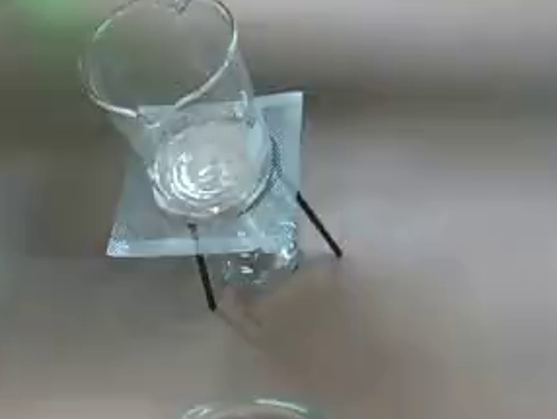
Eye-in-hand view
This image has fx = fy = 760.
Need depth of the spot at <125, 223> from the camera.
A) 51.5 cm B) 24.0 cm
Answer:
A
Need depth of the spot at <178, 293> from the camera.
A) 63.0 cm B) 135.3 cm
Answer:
A
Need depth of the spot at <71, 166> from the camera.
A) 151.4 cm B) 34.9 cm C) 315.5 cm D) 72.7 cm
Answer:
D
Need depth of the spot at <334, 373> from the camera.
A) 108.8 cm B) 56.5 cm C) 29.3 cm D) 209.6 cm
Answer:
B
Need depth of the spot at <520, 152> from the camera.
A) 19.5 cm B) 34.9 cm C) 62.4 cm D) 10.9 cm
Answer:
C
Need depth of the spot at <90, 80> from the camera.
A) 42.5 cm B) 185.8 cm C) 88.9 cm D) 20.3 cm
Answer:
A
